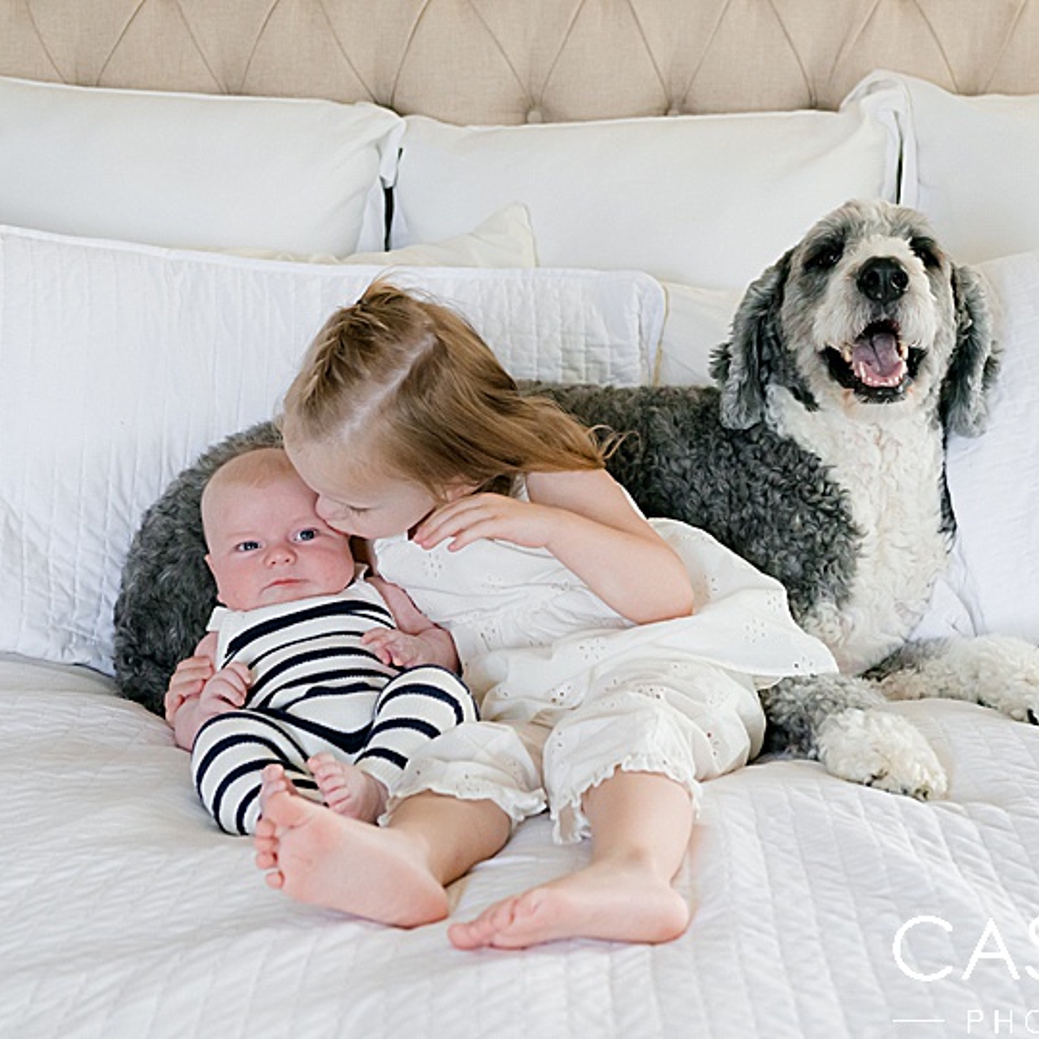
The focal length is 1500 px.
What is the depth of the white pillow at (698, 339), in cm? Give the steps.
Edge pixels: (694, 286), (694, 385)
Physical span ≈ 13.2 cm
Apparent span = 385 − 286 = 99 px
Distance from the camera = focal length × physical span / apparent span = 1500 × 13.2 / 99 = 200.0 cm
